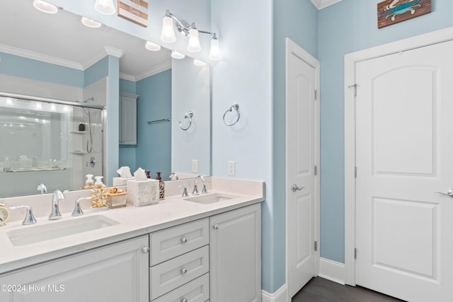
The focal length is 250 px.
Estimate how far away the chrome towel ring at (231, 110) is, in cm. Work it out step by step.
Edge pixels: (231, 105), (231, 126)
Real size ≈ 17.8 cm
Apparent size = 126 - 105 = 21 px
Distance = focal length · real size / apparent size = 250 · 17.8 / 21 = 211.9 cm
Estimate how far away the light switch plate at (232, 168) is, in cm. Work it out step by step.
Edge pixels: (231, 160), (231, 175)
Real size ≈ 13.1 cm
Apparent size = 175 - 160 = 15 px
Distance = focal length · real size / apparent size = 250 · 13.1 / 15 = 218.3 cm
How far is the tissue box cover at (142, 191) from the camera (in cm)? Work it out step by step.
Edge pixels: (126, 192), (159, 192)
Real size ≈ 21.5 cm
Apparent size = 159 - 126 = 33 px
Distance = focal length · real size / apparent size = 250 · 21.5 / 33 = 162.9 cm
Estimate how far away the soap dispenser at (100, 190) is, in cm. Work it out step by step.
Edge pixels: (100, 176), (99, 208)
Real size ≈ 19.4 cm
Apparent size = √((100 - 99)² + (208 - 176)²) = 32 px
Distance = focal length · real size / apparent size = 250 · 19.4 / 32 = 151.6 cm
